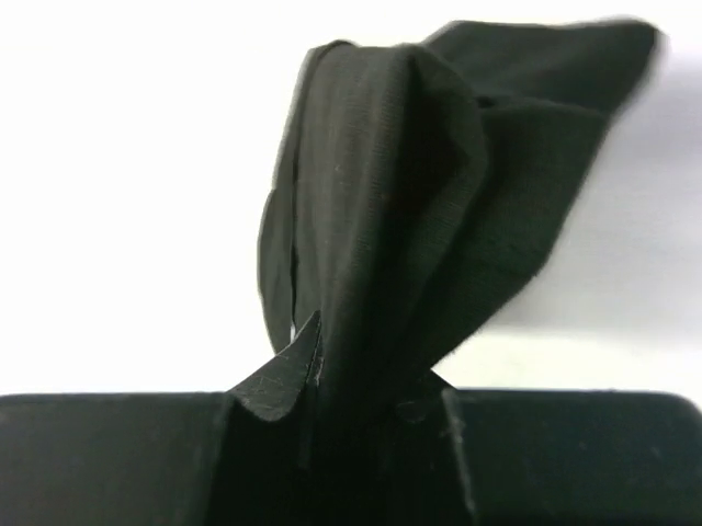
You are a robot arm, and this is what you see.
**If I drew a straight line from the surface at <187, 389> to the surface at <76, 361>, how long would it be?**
About 18.7 cm

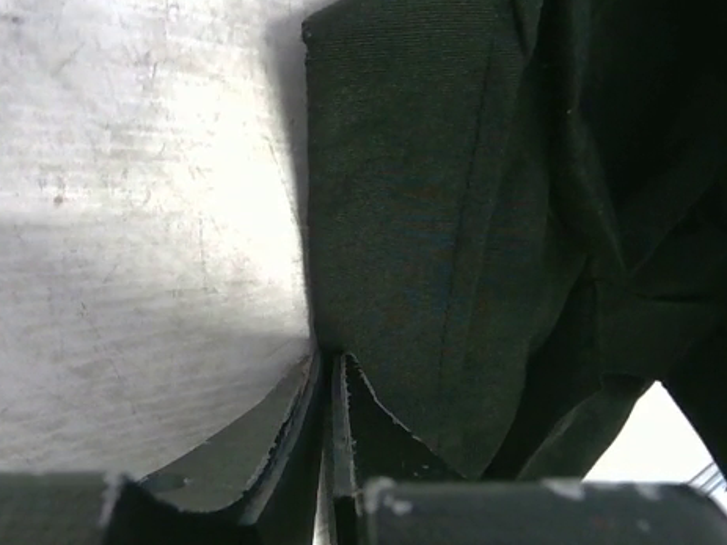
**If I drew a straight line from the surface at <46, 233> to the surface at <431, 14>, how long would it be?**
About 8.4 cm

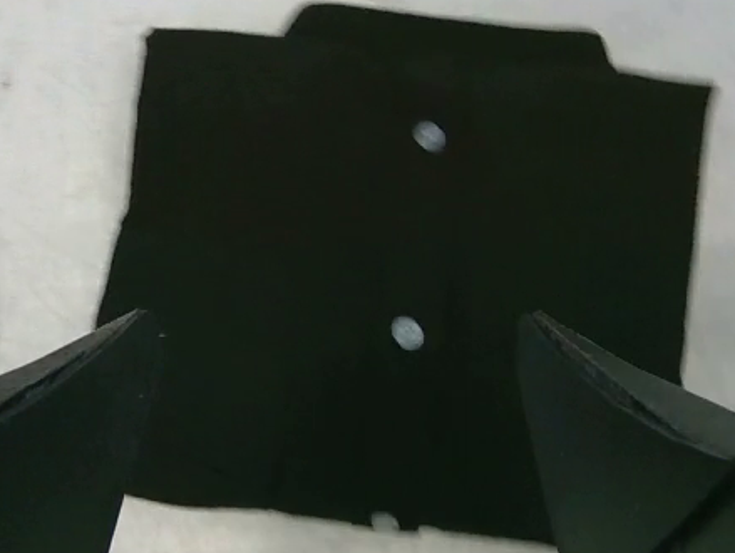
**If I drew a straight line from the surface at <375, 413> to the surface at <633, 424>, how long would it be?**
About 20.7 cm

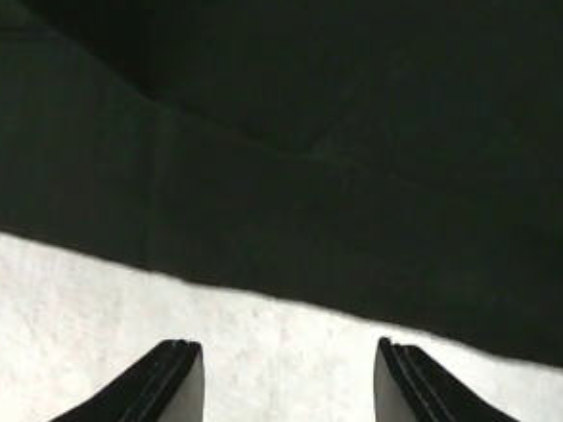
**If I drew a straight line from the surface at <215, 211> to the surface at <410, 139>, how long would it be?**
About 8.0 cm

